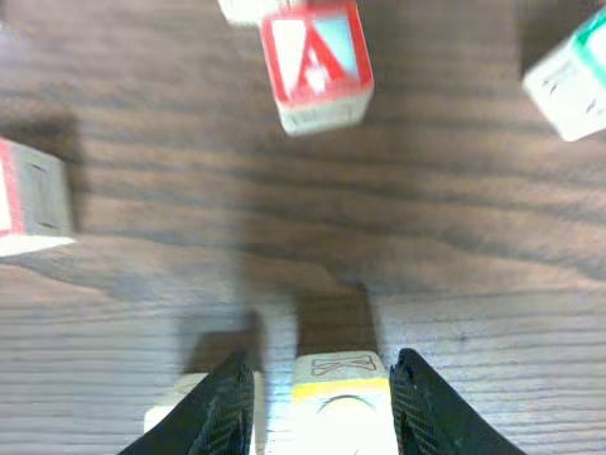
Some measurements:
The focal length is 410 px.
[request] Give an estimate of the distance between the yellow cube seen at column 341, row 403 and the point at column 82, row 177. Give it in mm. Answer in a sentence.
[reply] The distance separating the yellow cube seen at column 341, row 403 and the point at column 82, row 177 is roughly 119 mm.
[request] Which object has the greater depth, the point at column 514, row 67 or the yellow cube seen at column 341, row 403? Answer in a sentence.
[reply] Of the point at column 514, row 67 and the yellow cube seen at column 341, row 403, the one sitting further away is the point at column 514, row 67.
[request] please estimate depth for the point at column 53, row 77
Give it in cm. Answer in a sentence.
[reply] The z-distance from the camera to the point at column 53, row 77 is 15 cm.
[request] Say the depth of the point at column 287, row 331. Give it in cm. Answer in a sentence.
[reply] Seen from the camera, the point at column 287, row 331 lies at a depth of 15 cm.
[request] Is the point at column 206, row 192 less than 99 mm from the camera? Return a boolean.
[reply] False
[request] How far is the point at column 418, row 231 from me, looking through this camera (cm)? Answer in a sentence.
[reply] The estimated depth of the point at column 418, row 231 from the camera is 15 cm.
